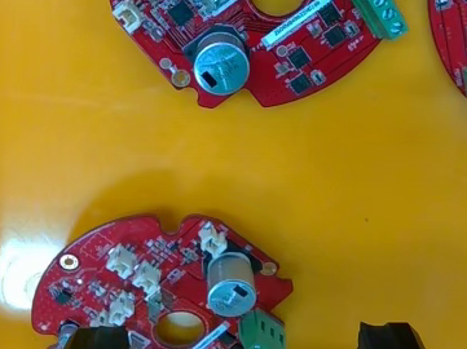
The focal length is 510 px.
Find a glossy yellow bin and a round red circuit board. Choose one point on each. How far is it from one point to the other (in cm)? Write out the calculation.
Glossy yellow bin: at (390, 186), depth ~ 18.3 cm
Round red circuit board: at (79, 285), depth ~ 17.9 cm
Offset in the image plane ~ 11.6 cm
Depth offset = 18.3 - 17.9 = 0.4 cm
Total distance = sqrt(offset in the image plane**2 + depth offset**2) = sqrt(11.6**2 + 0.4**2) = 11.6 cm
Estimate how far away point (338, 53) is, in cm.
16.6
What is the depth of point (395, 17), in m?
0.148
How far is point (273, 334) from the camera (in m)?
0.188
